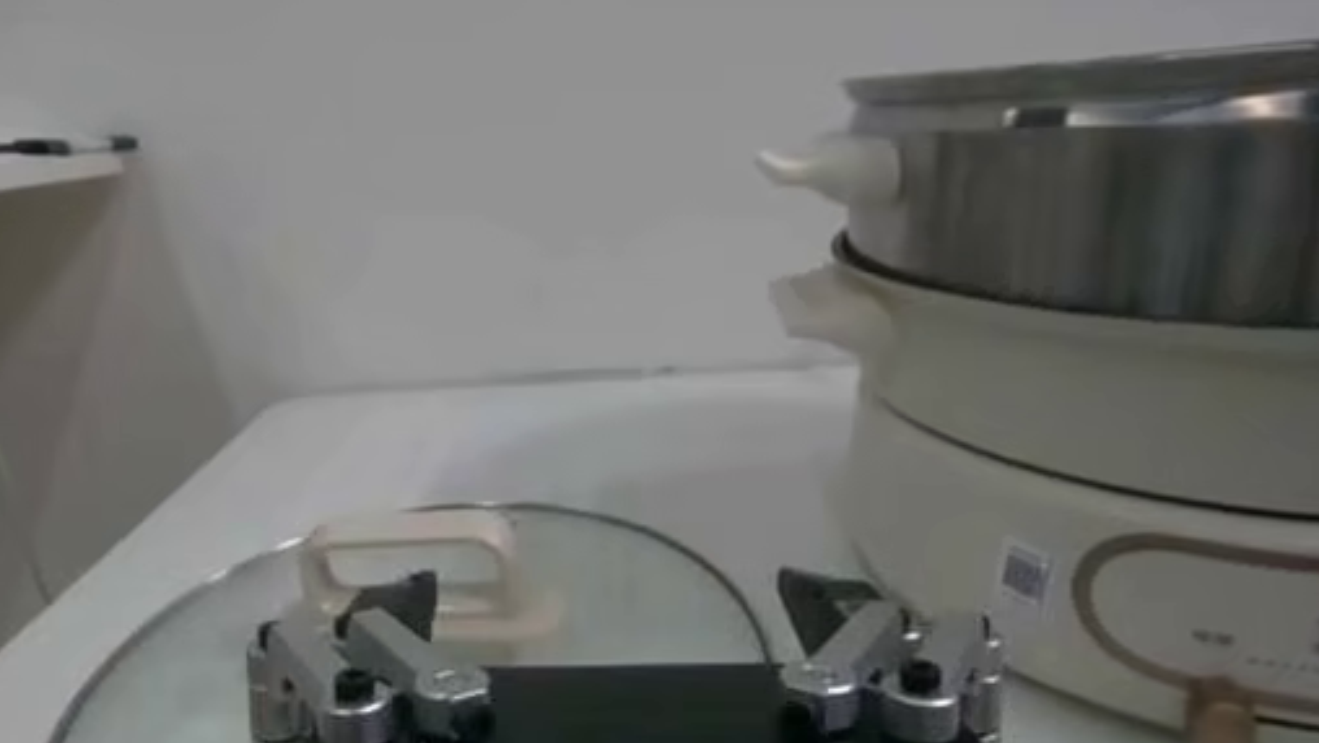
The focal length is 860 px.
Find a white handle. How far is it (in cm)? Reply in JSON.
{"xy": [845, 164], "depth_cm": 32.1}
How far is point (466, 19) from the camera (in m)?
0.627
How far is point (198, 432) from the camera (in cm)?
74.5
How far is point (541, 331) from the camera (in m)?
0.698
